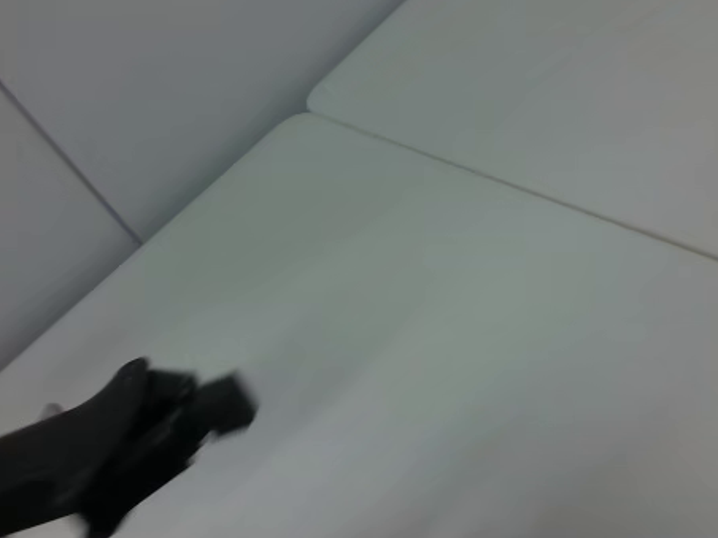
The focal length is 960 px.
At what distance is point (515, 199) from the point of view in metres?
0.652

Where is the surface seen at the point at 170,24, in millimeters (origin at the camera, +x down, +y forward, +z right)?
(-207, 814, -159)

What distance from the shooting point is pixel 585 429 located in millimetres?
501

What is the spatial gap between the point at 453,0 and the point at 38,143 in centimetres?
38.6

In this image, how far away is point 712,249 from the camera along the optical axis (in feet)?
1.776

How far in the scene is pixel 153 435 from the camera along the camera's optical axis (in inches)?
17.36

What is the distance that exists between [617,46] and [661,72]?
0.056 m

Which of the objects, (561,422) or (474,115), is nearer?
(561,422)

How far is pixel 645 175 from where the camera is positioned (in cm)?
60.6

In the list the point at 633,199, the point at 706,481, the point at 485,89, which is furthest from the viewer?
the point at 485,89

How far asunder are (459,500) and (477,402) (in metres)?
0.063

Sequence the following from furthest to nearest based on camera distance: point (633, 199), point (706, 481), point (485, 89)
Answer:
point (485, 89), point (633, 199), point (706, 481)

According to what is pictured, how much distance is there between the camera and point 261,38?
2.843ft

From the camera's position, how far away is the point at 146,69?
2.678ft

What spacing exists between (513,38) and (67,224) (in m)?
0.406

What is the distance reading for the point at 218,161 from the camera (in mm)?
887

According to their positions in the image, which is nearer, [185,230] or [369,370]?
[369,370]

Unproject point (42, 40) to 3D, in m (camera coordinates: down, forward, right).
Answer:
(-0.180, 0.759, -0.250)

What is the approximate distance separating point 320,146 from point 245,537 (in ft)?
1.214

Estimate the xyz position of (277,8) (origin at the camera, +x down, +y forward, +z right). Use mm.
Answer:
(-233, 865, -73)

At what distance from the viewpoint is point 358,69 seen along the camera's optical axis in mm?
882

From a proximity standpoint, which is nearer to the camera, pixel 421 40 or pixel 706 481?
pixel 706 481

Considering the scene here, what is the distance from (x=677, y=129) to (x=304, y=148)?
327 millimetres
